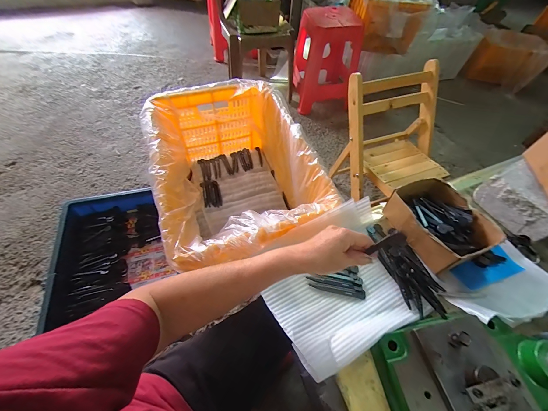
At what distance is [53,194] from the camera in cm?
110.3

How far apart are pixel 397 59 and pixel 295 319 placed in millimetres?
1704

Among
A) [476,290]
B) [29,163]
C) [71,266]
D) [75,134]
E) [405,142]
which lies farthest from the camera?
[75,134]

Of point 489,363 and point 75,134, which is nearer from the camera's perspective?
point 489,363

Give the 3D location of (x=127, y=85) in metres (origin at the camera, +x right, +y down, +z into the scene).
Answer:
(-0.963, -0.791, 1.572)

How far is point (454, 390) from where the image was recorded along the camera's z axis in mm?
307

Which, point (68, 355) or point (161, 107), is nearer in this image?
point (68, 355)

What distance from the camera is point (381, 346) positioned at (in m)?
0.35

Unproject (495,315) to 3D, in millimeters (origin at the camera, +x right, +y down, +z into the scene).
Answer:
(340, 168, 367)

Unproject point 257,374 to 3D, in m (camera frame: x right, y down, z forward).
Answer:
(-0.028, 0.290, 0.410)

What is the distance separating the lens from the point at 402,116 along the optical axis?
1.55 metres

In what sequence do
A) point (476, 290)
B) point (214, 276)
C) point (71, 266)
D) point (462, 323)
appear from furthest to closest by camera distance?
point (71, 266) → point (476, 290) → point (462, 323) → point (214, 276)

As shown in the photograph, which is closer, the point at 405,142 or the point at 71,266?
the point at 71,266

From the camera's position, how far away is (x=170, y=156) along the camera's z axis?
0.55 m

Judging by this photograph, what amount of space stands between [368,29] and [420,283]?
1.48m

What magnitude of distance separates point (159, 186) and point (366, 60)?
5.242ft

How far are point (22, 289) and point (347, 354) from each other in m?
1.19

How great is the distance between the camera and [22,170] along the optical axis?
1234mm

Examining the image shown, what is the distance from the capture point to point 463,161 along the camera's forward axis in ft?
4.67

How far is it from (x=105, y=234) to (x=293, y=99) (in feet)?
4.64

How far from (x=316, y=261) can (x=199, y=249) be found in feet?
0.70

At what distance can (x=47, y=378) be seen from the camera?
0.17 metres

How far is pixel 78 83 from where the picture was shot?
1503 millimetres
